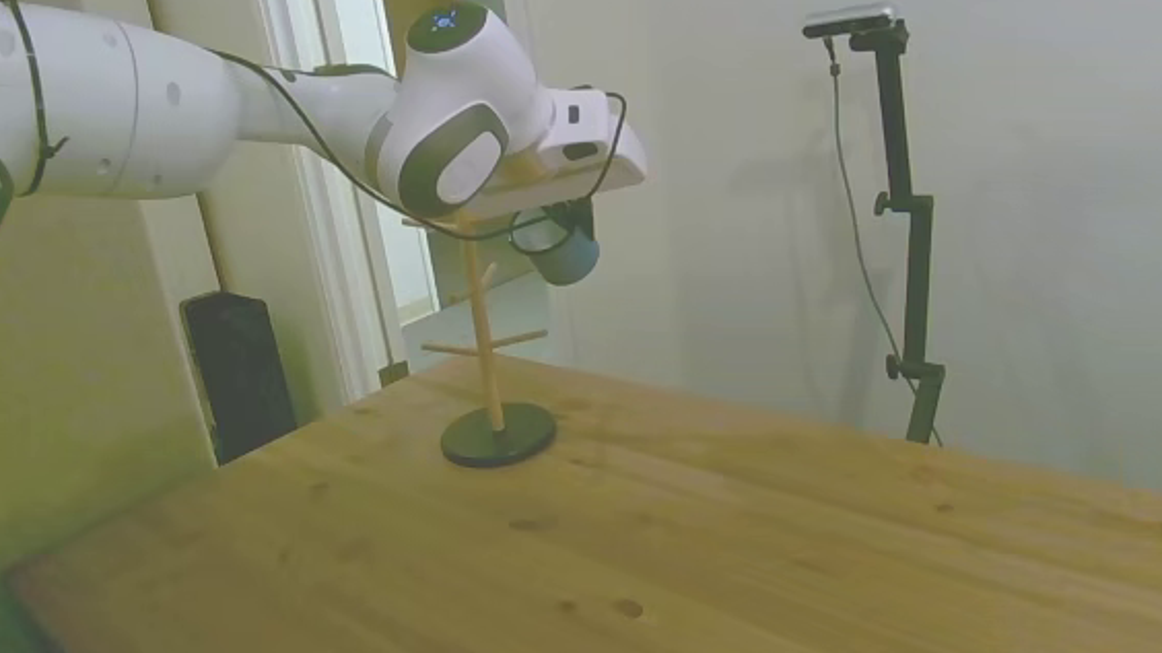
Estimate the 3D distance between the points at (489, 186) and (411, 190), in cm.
17.9
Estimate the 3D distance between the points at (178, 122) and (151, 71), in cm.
3.2
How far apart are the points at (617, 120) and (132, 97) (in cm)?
43.7
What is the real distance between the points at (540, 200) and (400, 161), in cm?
22.5
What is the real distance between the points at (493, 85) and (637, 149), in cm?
19.0
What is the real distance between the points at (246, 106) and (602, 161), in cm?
32.8
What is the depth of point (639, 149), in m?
0.814
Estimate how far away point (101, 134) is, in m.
0.450
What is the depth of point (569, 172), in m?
0.811
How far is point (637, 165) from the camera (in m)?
0.798
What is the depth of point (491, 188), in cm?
83.2
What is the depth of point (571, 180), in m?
0.819
